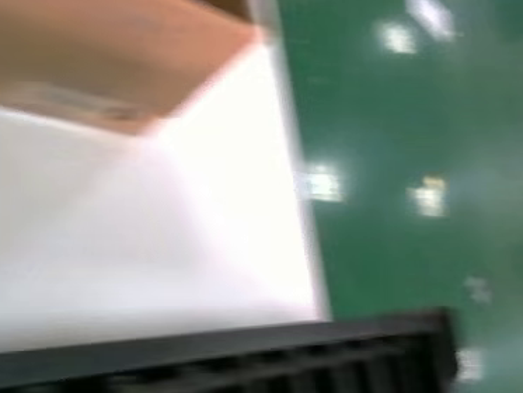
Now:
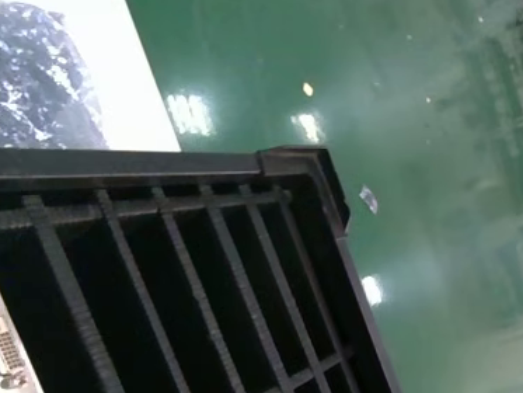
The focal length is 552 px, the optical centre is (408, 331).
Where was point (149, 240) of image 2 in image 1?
out of view
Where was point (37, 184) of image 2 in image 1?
[195, 361]
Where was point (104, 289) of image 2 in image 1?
out of view
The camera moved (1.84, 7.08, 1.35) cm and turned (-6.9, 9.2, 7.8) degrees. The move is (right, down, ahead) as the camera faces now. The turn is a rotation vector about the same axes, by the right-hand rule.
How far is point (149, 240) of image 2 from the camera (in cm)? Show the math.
Match in image 1: out of view, so can't triangulate
Estimated depth: about 33.5 cm
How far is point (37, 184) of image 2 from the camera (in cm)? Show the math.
Match in image 1: (195, 361)
Lens distortion: too large to triangulate
Estimated depth: about 26.0 cm
